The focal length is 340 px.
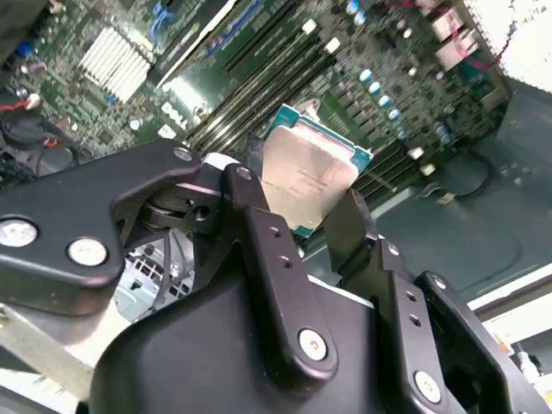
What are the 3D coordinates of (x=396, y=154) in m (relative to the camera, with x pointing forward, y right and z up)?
(0.304, 0.108, 0.045)

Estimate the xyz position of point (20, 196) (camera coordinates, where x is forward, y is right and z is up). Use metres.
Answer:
(0.064, -0.048, 0.002)

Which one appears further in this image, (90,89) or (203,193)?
(90,89)

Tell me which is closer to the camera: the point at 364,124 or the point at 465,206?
the point at 465,206

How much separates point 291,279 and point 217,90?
0.24 m

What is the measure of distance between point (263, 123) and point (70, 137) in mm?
178

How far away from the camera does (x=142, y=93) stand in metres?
0.29

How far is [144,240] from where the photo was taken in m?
0.10

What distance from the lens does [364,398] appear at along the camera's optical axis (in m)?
0.07

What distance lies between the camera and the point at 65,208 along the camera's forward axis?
6.7 cm

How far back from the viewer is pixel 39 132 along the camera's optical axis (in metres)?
0.31

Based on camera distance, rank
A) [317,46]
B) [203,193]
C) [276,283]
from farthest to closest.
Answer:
[317,46] → [203,193] → [276,283]

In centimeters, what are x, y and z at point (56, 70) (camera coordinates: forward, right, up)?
(28.1, -18.1, 11.2)

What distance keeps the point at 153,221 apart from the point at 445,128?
0.879 feet

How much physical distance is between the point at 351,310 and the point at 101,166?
0.235ft

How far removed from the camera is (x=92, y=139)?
31.2 cm

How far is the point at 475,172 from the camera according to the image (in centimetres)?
27.3

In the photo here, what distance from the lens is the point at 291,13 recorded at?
251 mm

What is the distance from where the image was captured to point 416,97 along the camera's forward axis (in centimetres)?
27.9

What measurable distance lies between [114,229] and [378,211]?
0.30m

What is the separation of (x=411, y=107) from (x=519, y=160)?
0.09 metres

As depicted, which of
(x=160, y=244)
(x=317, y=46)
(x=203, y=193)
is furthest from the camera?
(x=160, y=244)

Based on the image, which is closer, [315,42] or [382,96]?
[315,42]
